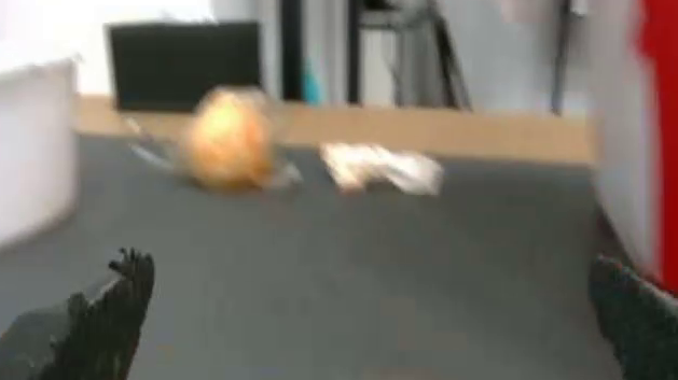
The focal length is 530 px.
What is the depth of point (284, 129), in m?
0.688
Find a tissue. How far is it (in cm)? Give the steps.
Pixel: (382, 167)
Edge pixels: (326, 164), (443, 172)
Size in the image = √((443 − 326)² + (172 − 164)²) = 117 px
True size ≈ 10.8 cm
Depth = focal length × true size ÷ size in the image = 530 × 10.8 ÷ 117 = 48.9 cm
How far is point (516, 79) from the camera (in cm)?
291.2
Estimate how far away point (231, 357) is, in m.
0.274
